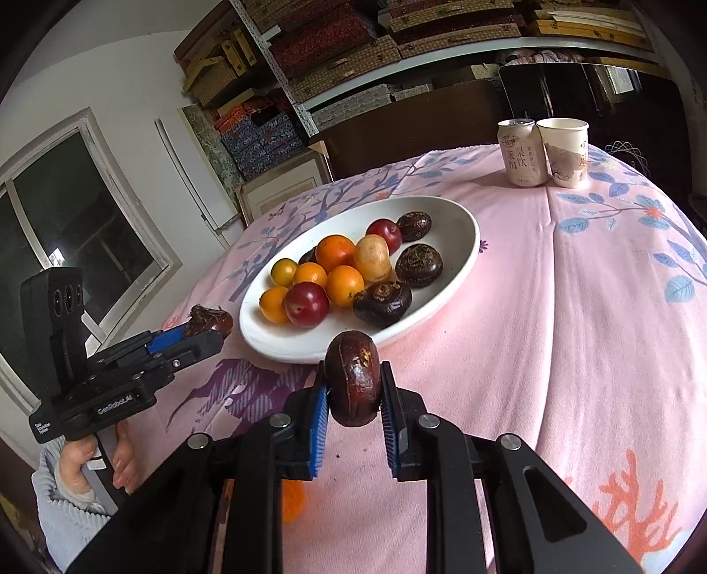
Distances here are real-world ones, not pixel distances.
(1) How far is the spot at (309, 180) located from the spot at (290, 162)?
Solution: 0.151 m
(2) I'd like the distance from the camera to the spot at (278, 216).
Solution: 0.649 m
(3) How much farther from the viewer is the spot at (309, 180) than the spot at (142, 387)?
Solution: 1.130 m
(4) What's nearer the camera in this picture, the spot at (228, 196) or the spot at (165, 163)?
Solution: the spot at (165, 163)
(5) nearer the camera? the spot at (267, 295) or the spot at (290, 162)
Solution: the spot at (267, 295)
